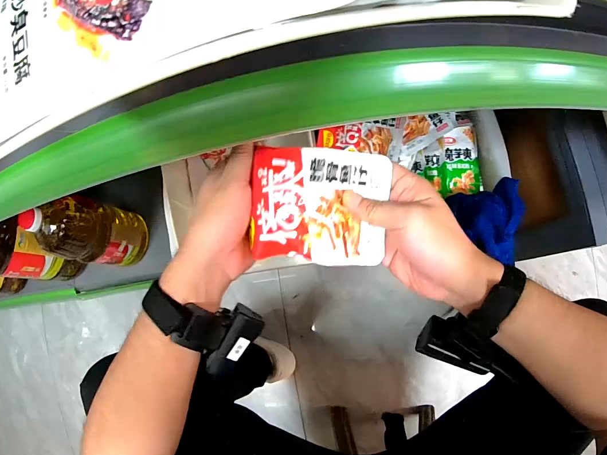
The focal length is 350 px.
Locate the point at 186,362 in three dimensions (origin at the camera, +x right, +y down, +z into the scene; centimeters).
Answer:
(-9.8, 11.1, 26.7)

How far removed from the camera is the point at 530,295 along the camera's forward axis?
223 millimetres

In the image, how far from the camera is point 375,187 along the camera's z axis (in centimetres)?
28.3

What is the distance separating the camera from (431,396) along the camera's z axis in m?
0.673

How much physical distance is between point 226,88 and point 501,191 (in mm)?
399

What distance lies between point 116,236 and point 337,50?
535 millimetres

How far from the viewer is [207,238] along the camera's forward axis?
27.1 cm

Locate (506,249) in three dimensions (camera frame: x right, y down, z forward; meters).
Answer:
(0.272, 0.026, 0.417)

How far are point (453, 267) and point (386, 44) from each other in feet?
0.518

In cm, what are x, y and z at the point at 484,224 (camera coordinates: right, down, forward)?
(23.5, -0.6, 41.6)

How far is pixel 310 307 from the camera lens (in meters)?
0.758

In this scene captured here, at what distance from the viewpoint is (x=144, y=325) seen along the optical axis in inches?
9.98

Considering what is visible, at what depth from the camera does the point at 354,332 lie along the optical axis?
2.386 ft

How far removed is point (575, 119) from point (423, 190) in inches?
10.92

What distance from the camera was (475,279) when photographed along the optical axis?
23.4cm

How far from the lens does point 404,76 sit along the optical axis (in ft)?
0.573

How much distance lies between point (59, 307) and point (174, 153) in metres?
0.939
